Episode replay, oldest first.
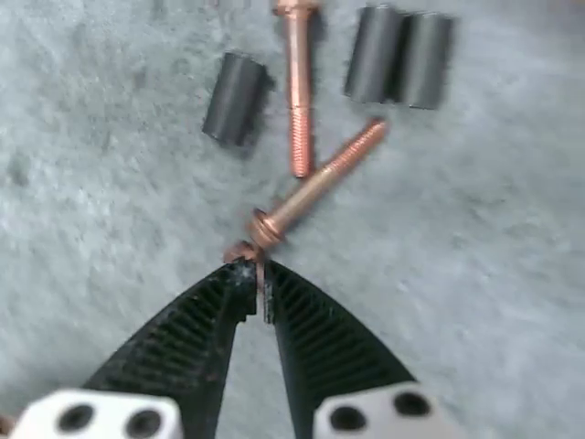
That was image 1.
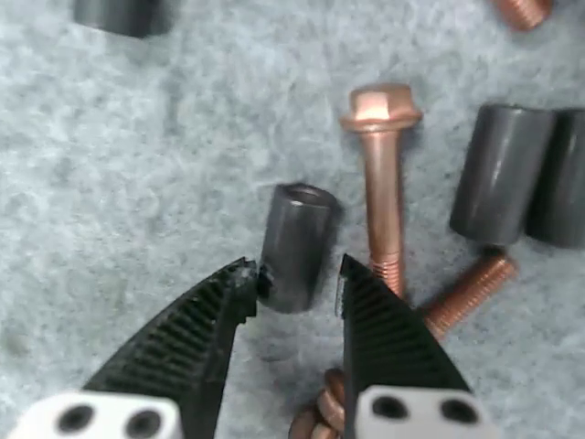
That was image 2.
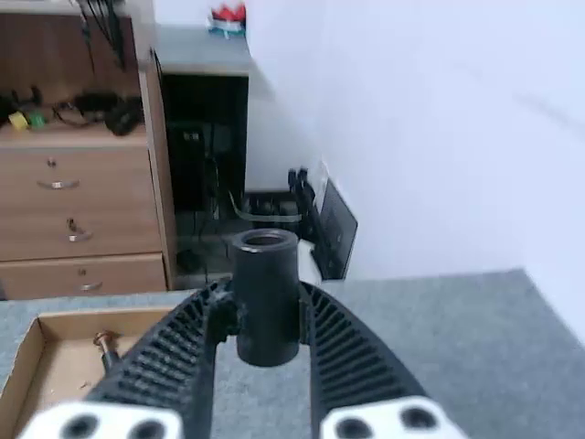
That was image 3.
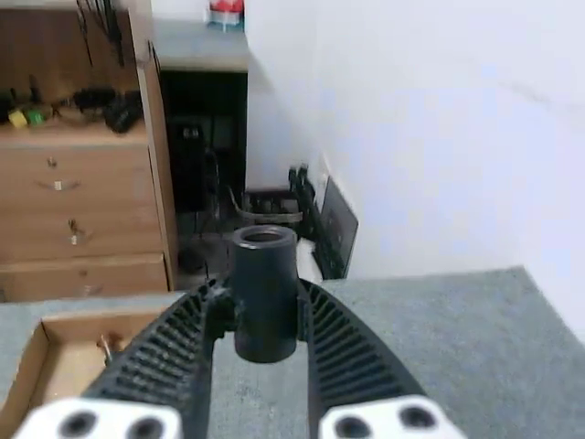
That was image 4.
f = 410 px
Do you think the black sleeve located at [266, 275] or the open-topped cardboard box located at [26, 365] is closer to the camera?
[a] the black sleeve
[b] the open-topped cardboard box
a
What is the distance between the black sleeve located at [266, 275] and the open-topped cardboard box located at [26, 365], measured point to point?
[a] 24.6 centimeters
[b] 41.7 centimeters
b
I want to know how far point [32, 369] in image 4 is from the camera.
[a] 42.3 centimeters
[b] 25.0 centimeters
a
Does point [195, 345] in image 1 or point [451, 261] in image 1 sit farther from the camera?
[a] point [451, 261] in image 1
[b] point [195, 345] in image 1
a
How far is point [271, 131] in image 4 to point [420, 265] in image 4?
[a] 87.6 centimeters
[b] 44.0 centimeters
a
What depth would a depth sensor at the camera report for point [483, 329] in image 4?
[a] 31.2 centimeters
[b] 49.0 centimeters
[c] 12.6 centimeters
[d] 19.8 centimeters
b
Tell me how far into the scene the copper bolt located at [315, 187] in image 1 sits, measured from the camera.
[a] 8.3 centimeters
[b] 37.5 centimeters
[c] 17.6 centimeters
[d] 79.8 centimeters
c
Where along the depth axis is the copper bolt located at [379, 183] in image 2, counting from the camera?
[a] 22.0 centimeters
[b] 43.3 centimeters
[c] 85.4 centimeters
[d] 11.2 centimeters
d
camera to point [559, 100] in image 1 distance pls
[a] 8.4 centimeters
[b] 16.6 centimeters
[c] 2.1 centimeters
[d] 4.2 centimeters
b
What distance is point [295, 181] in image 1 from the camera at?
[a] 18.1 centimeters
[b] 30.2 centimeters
a
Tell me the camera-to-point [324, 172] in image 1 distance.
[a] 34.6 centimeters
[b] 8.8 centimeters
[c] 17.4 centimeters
c
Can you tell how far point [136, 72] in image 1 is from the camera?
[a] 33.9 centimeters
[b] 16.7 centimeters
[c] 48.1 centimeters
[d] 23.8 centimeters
b
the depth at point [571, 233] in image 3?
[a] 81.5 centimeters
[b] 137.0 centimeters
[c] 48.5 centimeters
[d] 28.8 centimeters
c
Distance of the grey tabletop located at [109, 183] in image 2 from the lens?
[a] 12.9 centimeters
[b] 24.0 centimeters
a
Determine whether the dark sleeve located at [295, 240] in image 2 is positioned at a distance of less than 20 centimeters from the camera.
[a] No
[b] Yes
b
